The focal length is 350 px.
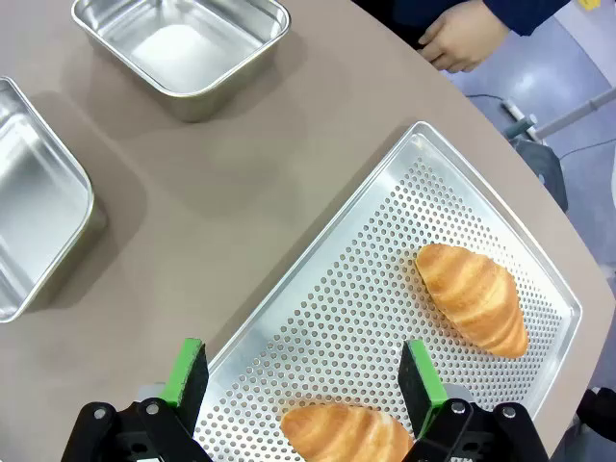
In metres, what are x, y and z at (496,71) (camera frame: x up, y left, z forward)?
(0.896, -1.009, 1.548)

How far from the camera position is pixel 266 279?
263mm

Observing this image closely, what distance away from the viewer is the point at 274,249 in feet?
0.878

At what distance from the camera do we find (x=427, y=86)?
0.327m

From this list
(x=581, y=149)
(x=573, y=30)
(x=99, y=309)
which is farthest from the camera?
(x=573, y=30)

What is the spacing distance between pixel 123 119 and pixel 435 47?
415mm

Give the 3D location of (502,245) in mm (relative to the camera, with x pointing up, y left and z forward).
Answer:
(-8, -195, 315)

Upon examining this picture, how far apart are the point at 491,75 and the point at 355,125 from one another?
1712mm

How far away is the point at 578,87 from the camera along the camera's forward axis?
5.808 ft

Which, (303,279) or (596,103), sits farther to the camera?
(596,103)

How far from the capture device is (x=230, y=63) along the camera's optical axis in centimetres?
28.9

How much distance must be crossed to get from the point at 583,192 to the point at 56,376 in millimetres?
2264

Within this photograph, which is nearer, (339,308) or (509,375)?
(339,308)

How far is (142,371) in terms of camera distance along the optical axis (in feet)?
0.760

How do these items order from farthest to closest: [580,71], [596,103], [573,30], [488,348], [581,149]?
[573,30]
[580,71]
[581,149]
[596,103]
[488,348]

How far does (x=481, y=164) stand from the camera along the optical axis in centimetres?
32.5

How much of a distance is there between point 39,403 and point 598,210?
2.402m

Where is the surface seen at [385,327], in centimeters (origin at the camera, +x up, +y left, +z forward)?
(-7.3, -6.3, 27.6)

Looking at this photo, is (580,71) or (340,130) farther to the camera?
(580,71)

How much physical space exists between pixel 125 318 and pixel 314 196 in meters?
0.177

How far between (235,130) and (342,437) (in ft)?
0.824

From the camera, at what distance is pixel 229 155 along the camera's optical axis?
0.892 feet

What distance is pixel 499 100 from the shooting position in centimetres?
150.9
